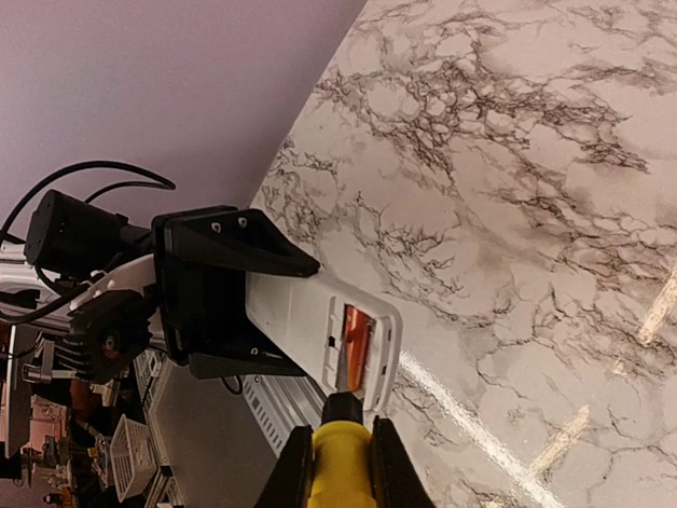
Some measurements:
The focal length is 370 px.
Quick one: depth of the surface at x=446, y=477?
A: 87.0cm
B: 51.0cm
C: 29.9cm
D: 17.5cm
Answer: C
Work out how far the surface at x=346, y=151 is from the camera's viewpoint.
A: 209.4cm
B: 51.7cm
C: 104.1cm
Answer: B
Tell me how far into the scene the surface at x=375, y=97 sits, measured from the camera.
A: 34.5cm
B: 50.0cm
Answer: B
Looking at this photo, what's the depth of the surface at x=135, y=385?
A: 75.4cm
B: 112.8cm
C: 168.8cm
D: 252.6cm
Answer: B
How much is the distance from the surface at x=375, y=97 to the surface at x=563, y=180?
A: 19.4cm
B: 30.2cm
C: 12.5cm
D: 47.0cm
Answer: B
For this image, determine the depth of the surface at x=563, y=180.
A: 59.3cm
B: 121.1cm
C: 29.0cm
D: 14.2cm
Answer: C
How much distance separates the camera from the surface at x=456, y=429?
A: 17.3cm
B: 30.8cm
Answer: B
